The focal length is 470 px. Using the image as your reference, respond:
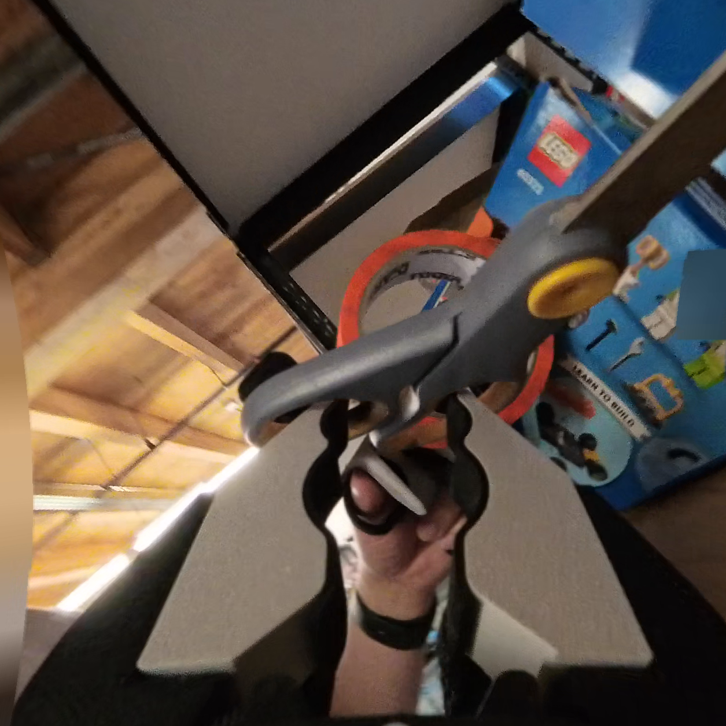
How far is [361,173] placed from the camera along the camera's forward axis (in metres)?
0.796

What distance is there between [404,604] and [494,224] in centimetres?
23.3

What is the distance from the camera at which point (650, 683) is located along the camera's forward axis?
0.169 feet

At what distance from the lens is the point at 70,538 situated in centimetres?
464.6

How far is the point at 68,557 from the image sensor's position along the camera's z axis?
462.3 cm

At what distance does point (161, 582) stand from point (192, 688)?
2.0 cm

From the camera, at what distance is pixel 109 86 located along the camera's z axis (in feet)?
1.705

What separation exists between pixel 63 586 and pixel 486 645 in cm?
634.3

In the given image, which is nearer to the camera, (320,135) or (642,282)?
(642,282)

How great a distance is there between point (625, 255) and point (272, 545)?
0.295ft

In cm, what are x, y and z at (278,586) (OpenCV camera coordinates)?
(-1.3, 3.6, 7.0)

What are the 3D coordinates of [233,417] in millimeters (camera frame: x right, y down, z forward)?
(-1348, 641, 5074)

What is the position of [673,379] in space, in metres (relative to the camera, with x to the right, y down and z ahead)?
(0.126, 0.008, 0.178)

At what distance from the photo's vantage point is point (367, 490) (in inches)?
8.66

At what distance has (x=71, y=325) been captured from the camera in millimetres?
2196

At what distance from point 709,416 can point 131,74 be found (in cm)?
58.7

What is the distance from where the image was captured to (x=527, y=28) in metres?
0.796

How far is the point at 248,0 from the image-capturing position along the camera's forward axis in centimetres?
54.9

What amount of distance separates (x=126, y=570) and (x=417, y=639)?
284mm
